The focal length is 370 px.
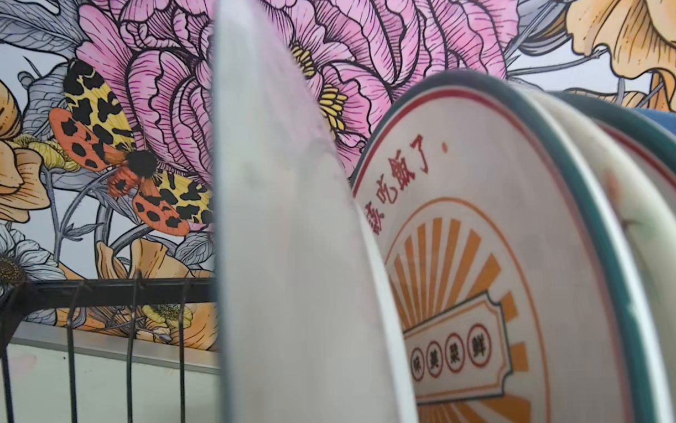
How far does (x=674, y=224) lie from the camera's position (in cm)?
5.8

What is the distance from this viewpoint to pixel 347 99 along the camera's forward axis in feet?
1.05

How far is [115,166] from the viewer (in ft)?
1.26

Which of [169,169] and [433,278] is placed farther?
[169,169]

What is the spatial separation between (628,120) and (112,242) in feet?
1.52

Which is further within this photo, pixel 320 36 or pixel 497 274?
pixel 320 36

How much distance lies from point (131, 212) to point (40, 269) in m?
0.15

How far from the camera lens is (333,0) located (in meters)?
0.29

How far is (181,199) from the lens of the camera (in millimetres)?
391

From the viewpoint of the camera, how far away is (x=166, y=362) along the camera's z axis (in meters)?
0.48

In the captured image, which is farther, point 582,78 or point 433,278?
point 582,78

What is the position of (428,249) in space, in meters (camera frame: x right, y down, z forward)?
(0.032, 0.013, 0.124)

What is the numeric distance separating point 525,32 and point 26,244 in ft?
1.71

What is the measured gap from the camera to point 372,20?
29.1 cm

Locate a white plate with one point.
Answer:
(302, 300)

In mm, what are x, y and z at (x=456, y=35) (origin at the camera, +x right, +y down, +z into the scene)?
(92, -124, 284)

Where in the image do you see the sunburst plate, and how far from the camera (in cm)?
[498,346], 8.7 cm

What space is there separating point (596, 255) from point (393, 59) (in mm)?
270

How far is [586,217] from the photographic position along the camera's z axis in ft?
0.20
